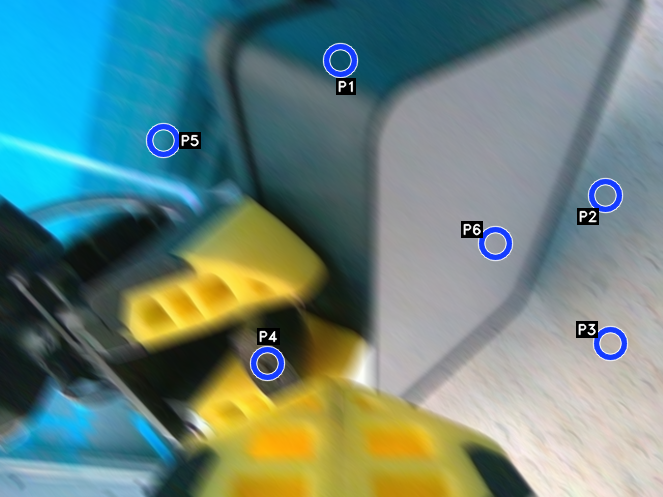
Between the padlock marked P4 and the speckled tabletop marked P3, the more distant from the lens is the speckled tabletop.
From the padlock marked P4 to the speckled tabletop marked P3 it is 18 cm.
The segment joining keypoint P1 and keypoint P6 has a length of 11 cm.
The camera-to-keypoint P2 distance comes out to 22 cm.
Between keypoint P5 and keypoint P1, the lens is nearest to keypoint P1.
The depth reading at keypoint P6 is 17 cm.
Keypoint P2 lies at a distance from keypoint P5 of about 58 cm.
